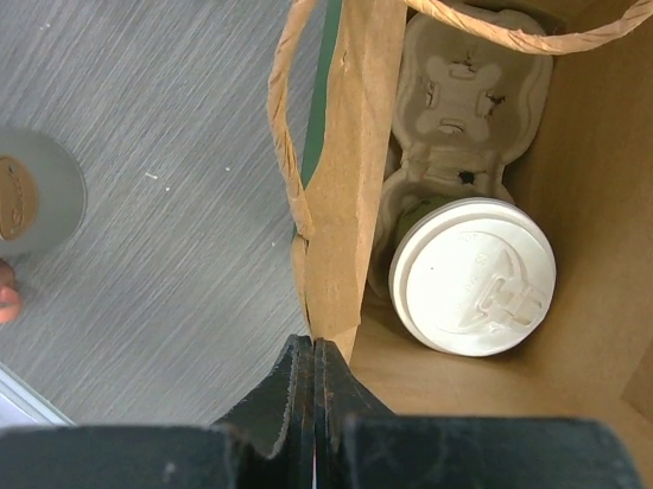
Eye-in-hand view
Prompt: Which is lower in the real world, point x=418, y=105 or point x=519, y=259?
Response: point x=418, y=105

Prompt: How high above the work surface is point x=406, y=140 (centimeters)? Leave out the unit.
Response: 5.9

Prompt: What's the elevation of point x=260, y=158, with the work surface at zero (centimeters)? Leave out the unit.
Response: 0.0

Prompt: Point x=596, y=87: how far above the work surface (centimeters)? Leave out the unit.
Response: 12.6

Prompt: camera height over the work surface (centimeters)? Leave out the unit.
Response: 39.2

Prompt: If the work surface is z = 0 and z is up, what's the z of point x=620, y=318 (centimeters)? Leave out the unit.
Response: 18.1

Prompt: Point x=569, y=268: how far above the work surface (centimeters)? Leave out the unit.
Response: 13.2

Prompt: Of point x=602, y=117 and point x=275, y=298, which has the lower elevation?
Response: point x=275, y=298

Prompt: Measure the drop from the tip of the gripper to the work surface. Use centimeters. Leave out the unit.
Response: 25.1

